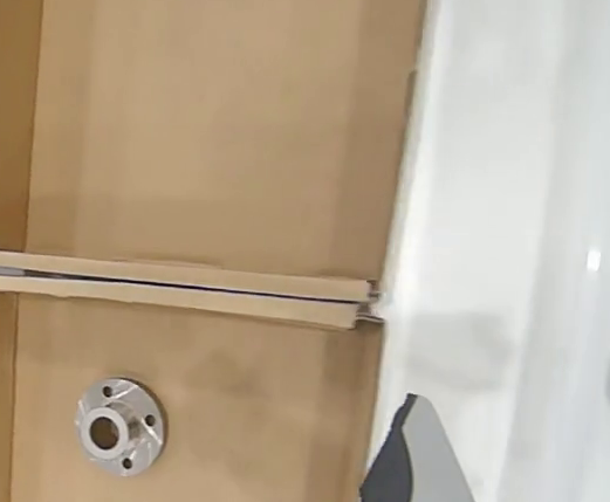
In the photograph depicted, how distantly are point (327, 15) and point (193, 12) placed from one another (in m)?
0.07

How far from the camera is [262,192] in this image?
0.29 m

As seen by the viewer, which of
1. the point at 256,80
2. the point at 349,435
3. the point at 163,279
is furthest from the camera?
the point at 256,80

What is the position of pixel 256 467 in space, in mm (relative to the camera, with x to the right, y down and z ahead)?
(-20, 108, 278)

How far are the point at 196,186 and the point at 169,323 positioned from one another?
0.236 ft

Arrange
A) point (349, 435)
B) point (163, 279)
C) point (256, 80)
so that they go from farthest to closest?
1. point (256, 80)
2. point (349, 435)
3. point (163, 279)

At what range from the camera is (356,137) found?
0.29 meters

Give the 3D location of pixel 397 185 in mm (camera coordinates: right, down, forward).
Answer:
(38, -27, 282)

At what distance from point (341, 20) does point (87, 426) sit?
0.753 feet

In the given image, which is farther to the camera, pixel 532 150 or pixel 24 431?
pixel 24 431

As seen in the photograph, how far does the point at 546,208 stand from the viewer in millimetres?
273

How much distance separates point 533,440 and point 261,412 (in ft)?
0.38

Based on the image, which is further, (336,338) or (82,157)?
(82,157)

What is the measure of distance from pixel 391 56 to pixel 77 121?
162mm

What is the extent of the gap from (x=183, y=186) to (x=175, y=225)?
20 mm

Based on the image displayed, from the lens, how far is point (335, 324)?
0.21 metres

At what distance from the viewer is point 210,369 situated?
0.942 ft

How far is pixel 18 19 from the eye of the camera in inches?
12.08

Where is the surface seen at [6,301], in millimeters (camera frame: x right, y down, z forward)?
(-171, 24, 304)

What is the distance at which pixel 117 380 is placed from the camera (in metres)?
0.29

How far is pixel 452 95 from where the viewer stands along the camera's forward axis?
282mm

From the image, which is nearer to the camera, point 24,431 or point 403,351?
point 403,351

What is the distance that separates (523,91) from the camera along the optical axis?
0.28m
